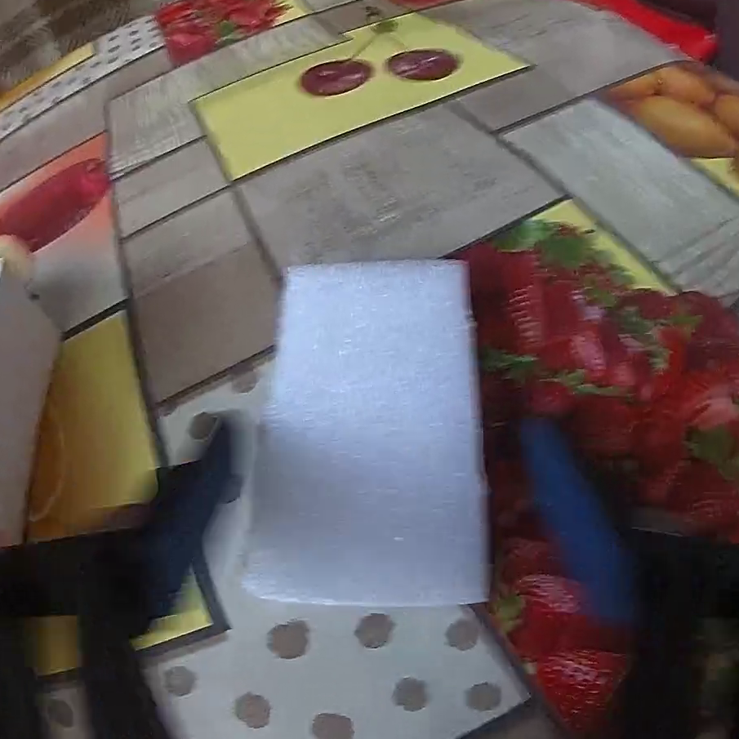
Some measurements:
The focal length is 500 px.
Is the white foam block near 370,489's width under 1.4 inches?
no

